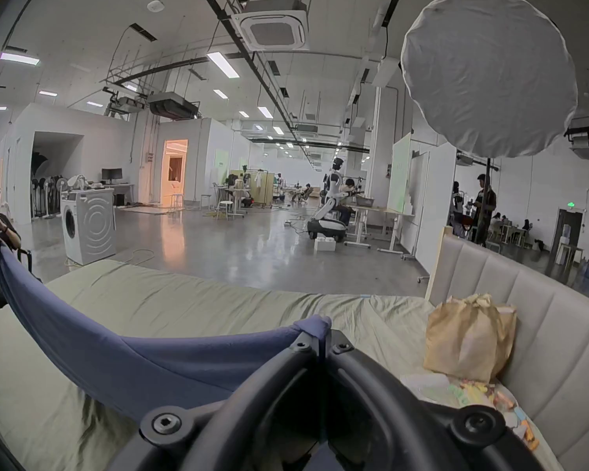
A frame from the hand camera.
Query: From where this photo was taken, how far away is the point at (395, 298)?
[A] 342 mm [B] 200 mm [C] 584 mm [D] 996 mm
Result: [D] 996 mm
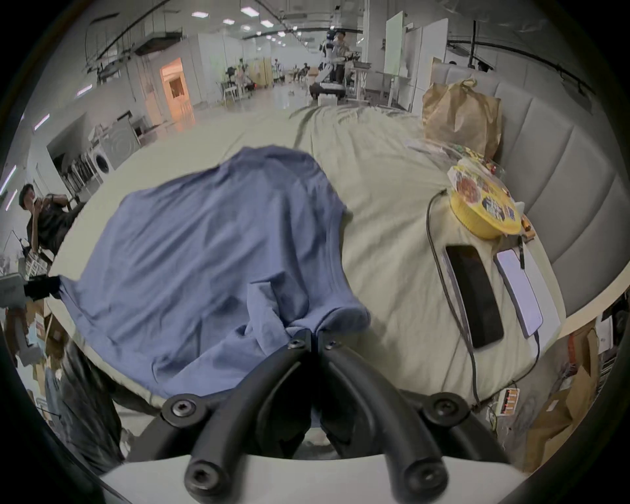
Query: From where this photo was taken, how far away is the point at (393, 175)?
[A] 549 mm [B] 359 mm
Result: [B] 359 mm
